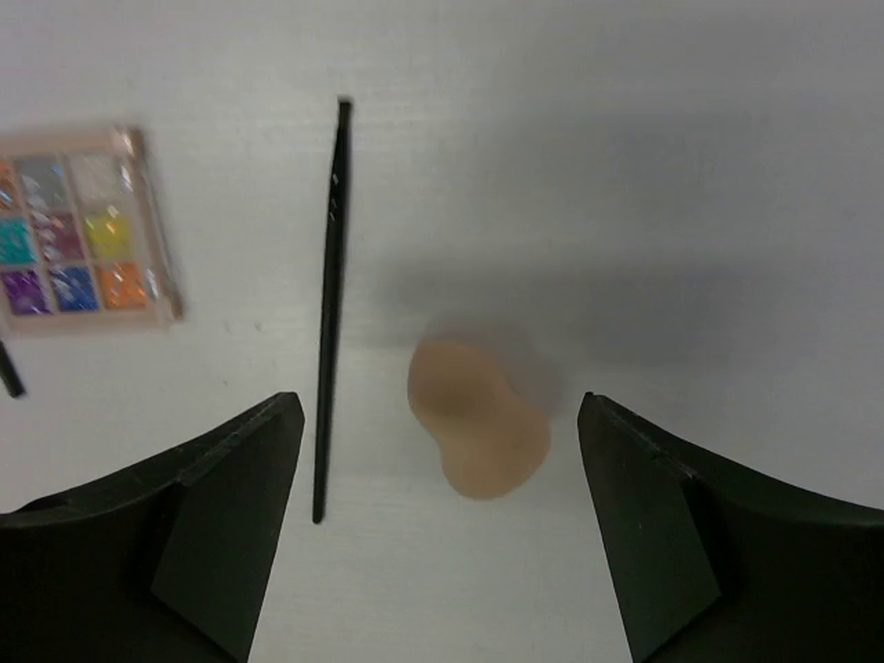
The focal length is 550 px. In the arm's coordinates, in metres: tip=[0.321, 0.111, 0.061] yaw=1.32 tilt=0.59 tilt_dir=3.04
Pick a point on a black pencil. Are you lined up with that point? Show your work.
Black pencil: at (329, 305)
Where the gripper would land: (447, 371)
Error right in the image: about -0.044 m
Error up in the image: about 0.016 m
Image right, in the arm's axes = (cos(yaw), sin(yaw)) = (cos(1.32), sin(1.32)) = (0.248, 0.969)
Image up, in the arm's axes = (-sin(yaw), cos(yaw)) = (-0.969, 0.248)
Move = error right * image right + error up * image up = -0.044 * (0.248, 0.969) + 0.016 * (-0.969, 0.248) = (-0.026, -0.039) m
New position = tip + move = (0.321, 0.111) + (-0.026, -0.039) = (0.295, 0.072) m
Distance to move = sqrt((-0.026)^2 + (-0.039)^2) = 0.047 m
Lined up (within 0.02 m)? 0.047 >= 0.02, so no
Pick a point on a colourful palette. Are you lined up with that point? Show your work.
Colourful palette: at (84, 228)
Where the gripper would land: (447, 371)
Error right in the image: about -0.132 m
Error up in the image: about 0.045 m
Image right, in the arm's axes = (cos(yaw), sin(yaw)) = (cos(1.32), sin(1.32)) = (0.248, 0.969)
Image up, in the arm's axes = (-sin(yaw), cos(yaw)) = (-0.969, 0.248)
Move = error right * image right + error up * image up = -0.132 * (0.248, 0.969) + 0.045 * (-0.969, 0.248) = (-0.076, -0.117) m
New position = tip + move = (0.321, 0.111) + (-0.076, -0.117) = (0.245, -0.006) m
Distance to move = sqrt((-0.076)^2 + (-0.117)^2) = 0.140 m
Lined up (within 0.02 m)? 0.140 >= 0.02, so no
